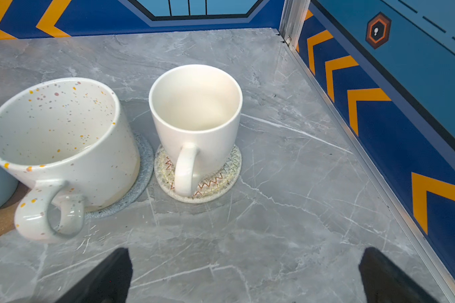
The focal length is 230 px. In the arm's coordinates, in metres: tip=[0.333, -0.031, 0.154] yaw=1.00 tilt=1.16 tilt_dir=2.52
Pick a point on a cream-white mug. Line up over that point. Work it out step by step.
Cream-white mug: pixel (195, 93)
Where the gripper would land: (228, 298)
Error right in the picture ≈ -0.047 m
Error up in the picture ≈ 0.162 m
Picture right, in the arm's axes = (cos(yaw), sin(yaw)) = (cos(1.00), sin(1.00)) = (0.540, 0.841)
Picture up, in the arm's axes = (-sin(yaw), cos(yaw)) = (-0.841, 0.540)
Move = error right × picture right + error up × picture up = -0.047 × (0.540, 0.841) + 0.162 × (-0.841, 0.540) = (-0.162, 0.048) m
Target = tip + move = (0.333, -0.031) + (-0.162, 0.048) = (0.171, 0.017) m
Distance to move = √((-0.162)² + 0.048²) = 0.169 m
Lined up before the move (within 0.02 m)? 0.169 ≥ 0.02, so no
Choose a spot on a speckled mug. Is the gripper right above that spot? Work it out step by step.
Speckled mug: pixel (58, 137)
Where the gripper would land: (228, 298)
Error right in the picture ≈ -0.180 m
Error up in the picture ≈ 0.122 m
Picture right, in the arm's axes = (cos(yaw), sin(yaw)) = (cos(1.00), sin(1.00)) = (0.540, 0.841)
Picture up, in the arm's axes = (-sin(yaw), cos(yaw)) = (-0.841, 0.540)
Move = error right × picture right + error up × picture up = -0.180 × (0.540, 0.841) + 0.122 × (-0.841, 0.540) = (-0.200, -0.085) m
Target = tip + move = (0.333, -0.031) + (-0.200, -0.085) = (0.133, -0.116) m
Distance to move = √((-0.200)² + (-0.085)²) = 0.217 m
Lined up (within 0.02 m)? 0.217 ≥ 0.02, so no
